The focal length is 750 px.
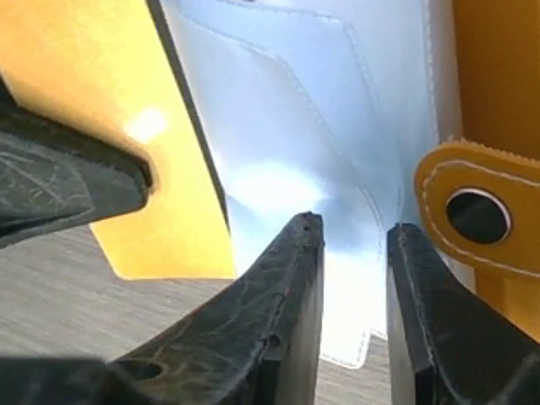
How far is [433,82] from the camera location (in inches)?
4.67

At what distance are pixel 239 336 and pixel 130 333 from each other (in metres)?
0.206

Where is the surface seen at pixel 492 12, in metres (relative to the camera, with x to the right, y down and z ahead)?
(0.034, -0.029, 0.111)

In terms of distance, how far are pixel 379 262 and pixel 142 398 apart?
11.1cm

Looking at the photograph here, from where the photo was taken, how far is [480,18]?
0.112m

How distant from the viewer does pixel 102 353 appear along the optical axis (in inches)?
12.35

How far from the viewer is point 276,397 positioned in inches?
3.21

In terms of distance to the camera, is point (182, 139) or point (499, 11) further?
point (182, 139)

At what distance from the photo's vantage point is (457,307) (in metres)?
0.094

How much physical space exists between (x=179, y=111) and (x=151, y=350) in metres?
0.087

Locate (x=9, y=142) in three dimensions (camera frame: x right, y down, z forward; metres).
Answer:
(-0.053, -0.013, 0.163)

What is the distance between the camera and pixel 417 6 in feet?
0.370

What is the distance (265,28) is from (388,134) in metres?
0.028

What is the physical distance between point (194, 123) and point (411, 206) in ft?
0.180

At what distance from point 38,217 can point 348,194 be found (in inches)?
3.04

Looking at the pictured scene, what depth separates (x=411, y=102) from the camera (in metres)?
0.123

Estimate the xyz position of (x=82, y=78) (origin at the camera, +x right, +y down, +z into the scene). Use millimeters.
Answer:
(-39, -26, 161)

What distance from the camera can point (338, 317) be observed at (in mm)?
164

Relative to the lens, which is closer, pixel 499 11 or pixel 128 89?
pixel 499 11

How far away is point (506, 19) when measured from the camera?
110 mm
